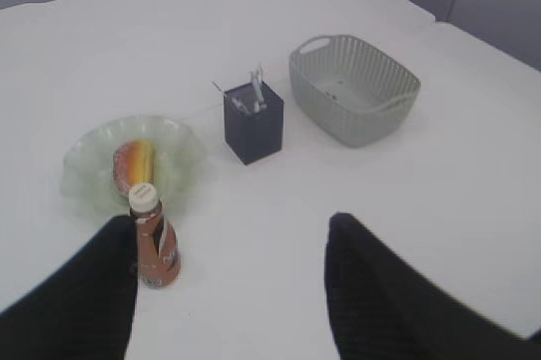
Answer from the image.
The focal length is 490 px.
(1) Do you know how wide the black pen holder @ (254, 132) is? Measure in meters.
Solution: Roughly 0.094 meters
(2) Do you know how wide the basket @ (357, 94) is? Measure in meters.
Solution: Roughly 0.222 meters
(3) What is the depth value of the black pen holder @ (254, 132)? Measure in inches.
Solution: Roughly 29.6 inches
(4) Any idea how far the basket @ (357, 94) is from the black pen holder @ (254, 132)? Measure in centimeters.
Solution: Roughly 27.1 centimeters
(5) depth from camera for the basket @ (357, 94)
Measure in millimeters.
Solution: Roughly 918 millimeters
